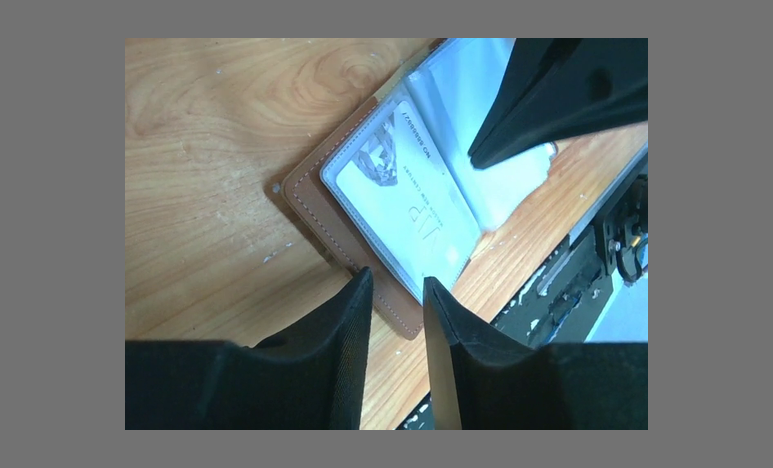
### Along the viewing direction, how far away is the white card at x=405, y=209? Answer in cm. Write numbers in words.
Sixteen centimetres.

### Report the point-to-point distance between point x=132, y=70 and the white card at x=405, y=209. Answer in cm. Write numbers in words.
Ten centimetres.

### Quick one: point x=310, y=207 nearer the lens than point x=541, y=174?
Yes.

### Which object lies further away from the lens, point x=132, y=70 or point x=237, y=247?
Point x=237, y=247.

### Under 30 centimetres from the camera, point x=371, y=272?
Yes.

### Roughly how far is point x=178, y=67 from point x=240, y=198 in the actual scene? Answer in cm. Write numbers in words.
Four centimetres.

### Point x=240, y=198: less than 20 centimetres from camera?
Yes.

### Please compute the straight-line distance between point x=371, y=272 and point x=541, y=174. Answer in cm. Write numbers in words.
Fourteen centimetres.

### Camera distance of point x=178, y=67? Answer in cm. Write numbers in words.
Eleven centimetres.

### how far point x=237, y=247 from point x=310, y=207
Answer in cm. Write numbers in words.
Three centimetres.

